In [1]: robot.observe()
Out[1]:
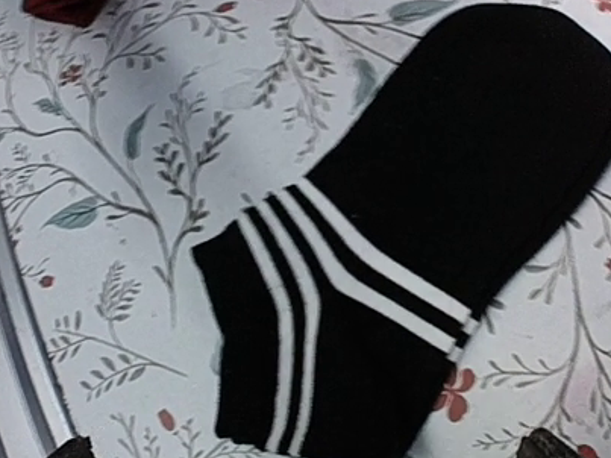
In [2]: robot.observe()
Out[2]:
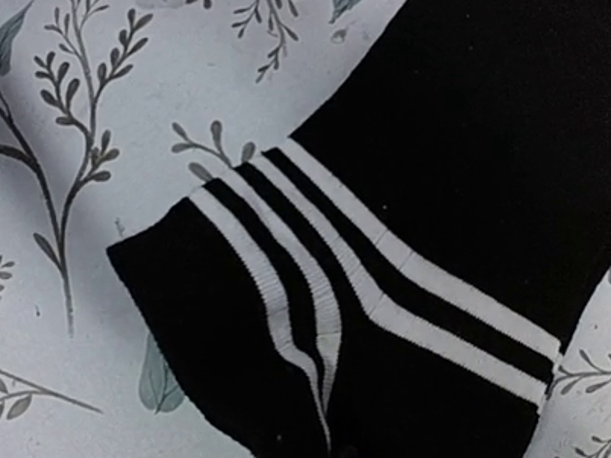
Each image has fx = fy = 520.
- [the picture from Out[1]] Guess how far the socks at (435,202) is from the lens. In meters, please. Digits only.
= 0.163
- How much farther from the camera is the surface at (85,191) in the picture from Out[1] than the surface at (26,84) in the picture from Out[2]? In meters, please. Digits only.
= 0.091
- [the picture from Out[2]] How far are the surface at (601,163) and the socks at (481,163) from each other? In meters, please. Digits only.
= 0.033
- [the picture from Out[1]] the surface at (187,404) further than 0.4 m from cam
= No
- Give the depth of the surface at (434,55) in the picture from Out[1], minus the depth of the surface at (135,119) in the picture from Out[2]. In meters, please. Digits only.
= 0.058
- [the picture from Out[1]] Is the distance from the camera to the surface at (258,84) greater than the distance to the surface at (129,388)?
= Yes
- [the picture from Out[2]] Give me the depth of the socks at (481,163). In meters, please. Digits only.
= 0.113
